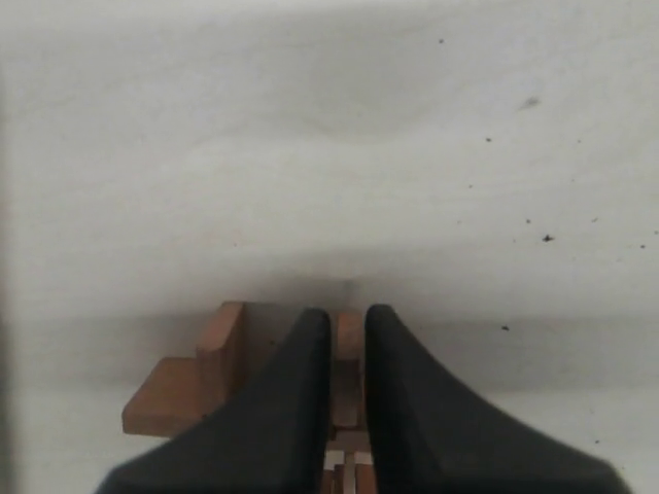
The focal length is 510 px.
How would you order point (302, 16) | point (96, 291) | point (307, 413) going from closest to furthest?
point (307, 413) < point (302, 16) < point (96, 291)

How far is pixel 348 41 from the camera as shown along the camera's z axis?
119mm

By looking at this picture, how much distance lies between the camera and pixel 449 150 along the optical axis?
12.5 centimetres

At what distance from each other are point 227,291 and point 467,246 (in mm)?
65

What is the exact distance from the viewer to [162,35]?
120mm

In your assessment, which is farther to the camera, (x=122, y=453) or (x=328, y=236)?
(x=122, y=453)

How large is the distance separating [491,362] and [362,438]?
44 millimetres

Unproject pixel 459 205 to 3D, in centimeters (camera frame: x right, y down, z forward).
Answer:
(3.3, -0.5, 12.8)

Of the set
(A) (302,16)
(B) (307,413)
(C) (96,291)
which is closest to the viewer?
(B) (307,413)

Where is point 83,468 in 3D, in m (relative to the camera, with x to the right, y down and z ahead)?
(-0.074, 0.073, 0.155)

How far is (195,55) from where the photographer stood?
0.397 ft

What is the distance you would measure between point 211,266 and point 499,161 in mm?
79

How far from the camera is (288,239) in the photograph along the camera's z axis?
13.3 centimetres

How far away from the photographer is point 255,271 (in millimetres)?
135

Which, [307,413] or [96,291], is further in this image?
[96,291]

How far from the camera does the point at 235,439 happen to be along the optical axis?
0.063 m

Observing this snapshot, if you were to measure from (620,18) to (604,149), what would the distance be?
0.030 m

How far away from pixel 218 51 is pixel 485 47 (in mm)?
62

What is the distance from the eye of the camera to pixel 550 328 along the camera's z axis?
0.137m

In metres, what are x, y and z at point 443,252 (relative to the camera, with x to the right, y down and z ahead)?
(0.030, 0.007, 0.132)

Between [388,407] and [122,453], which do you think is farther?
[122,453]

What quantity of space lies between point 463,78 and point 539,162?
28mm

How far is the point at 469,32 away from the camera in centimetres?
11.8
